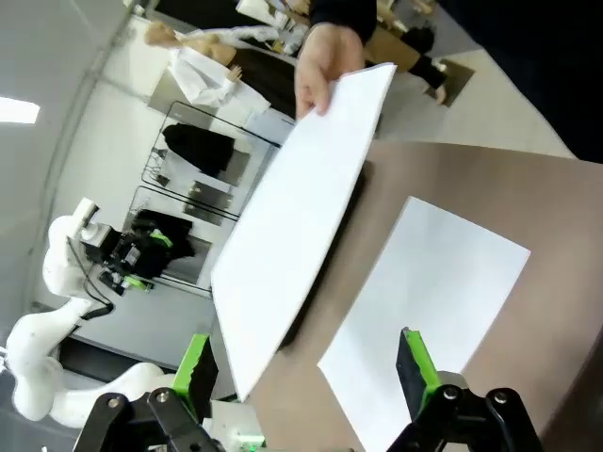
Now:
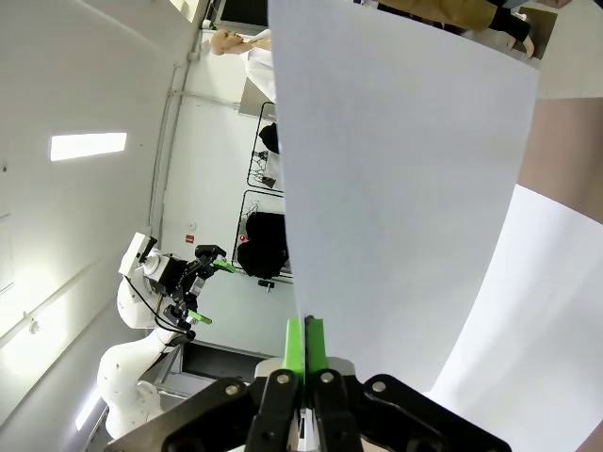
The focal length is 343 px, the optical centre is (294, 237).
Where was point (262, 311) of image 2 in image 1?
[139, 310]
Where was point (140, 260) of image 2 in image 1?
[84, 224]
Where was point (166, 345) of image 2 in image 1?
[81, 317]
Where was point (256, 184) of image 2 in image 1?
[150, 181]
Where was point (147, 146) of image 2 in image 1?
[54, 124]
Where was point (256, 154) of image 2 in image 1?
[155, 151]
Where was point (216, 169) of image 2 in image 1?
[114, 159]
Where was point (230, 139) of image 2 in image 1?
[133, 132]
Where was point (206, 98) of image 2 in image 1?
[120, 86]
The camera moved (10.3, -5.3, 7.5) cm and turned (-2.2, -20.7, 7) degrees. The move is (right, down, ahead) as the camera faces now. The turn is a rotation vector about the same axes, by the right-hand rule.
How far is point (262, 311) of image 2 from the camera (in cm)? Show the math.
In image 1: (139, 310)
Lens distortion: too large to triangulate
Depth ≈ 407.0 cm
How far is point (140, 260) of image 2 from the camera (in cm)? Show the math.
In image 1: (84, 224)
Lens distortion: too large to triangulate
Depth ≈ 56.8 cm
